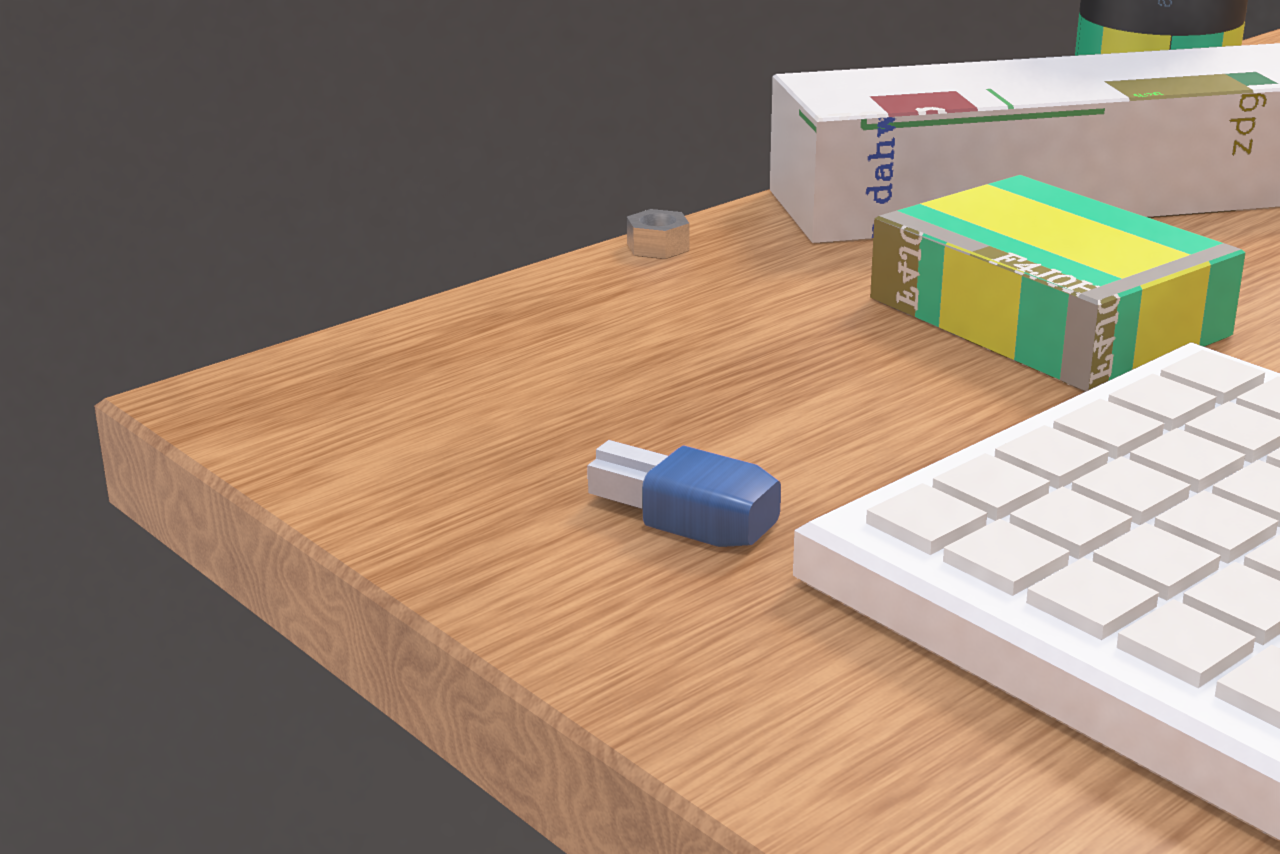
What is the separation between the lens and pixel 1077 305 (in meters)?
0.42

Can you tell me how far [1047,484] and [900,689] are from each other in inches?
2.30

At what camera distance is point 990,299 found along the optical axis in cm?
44.4

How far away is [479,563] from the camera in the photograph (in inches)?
14.16

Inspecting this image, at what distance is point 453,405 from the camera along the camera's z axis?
0.42m

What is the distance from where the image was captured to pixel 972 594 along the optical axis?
322mm

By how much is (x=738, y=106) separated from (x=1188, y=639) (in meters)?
0.75

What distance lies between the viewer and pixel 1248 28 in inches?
136.23

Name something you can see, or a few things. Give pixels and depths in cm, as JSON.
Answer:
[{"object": "nut", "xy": [658, 233], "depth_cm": 50.4}]

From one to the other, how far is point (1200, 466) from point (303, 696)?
672mm

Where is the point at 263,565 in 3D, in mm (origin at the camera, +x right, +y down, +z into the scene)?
(-80, 29, 385)

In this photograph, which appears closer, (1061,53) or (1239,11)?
(1239,11)

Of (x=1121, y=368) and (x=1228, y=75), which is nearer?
(x=1121, y=368)

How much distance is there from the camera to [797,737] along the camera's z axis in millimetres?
308

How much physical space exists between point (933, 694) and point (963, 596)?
1.8 centimetres

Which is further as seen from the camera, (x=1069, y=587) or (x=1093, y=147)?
(x=1093, y=147)

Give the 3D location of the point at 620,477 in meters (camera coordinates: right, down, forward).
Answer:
(-0.004, 0.010, 0.373)

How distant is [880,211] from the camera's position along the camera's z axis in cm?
51.6
